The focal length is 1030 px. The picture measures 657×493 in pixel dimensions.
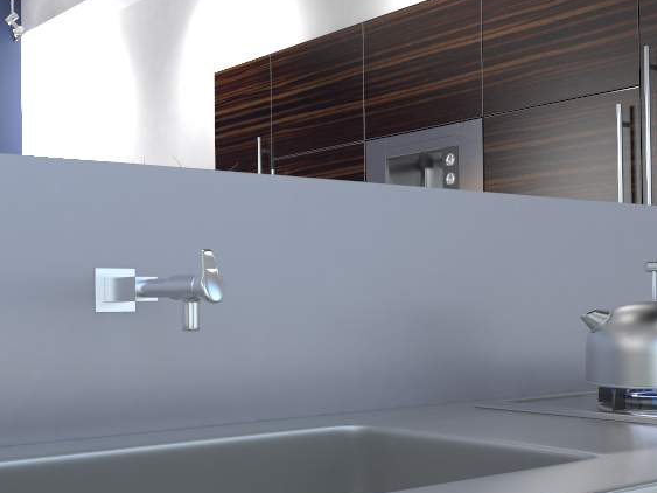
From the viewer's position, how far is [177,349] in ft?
5.03

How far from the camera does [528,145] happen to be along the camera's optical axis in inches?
172

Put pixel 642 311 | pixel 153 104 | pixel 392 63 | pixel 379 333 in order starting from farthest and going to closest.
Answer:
pixel 153 104 → pixel 392 63 → pixel 379 333 → pixel 642 311

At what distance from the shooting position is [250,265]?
162 centimetres

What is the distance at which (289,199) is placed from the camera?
5.51 feet

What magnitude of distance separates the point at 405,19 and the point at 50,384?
153 inches

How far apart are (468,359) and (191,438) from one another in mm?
667

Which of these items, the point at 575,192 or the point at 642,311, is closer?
the point at 642,311

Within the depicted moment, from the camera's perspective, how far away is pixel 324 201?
172 centimetres

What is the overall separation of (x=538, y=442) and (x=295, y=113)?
444 centimetres

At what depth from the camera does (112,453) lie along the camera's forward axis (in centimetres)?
134

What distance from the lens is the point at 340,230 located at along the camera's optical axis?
174 centimetres

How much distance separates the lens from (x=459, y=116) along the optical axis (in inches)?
185

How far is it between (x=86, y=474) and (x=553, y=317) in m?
1.08

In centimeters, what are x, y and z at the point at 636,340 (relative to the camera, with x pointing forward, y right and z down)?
(160, 48, 15)

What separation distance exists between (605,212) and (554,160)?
6.94ft

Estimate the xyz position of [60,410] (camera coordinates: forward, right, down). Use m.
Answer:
(1.41, -0.37, 0.23)

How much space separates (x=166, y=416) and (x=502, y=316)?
0.75 meters

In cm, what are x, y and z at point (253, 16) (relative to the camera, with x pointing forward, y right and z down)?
(611, -44, -134)

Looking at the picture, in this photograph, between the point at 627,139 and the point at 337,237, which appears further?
the point at 627,139

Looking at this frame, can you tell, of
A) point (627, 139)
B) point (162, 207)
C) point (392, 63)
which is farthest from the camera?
point (392, 63)

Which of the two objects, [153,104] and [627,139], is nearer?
[627,139]

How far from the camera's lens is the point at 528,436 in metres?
1.41
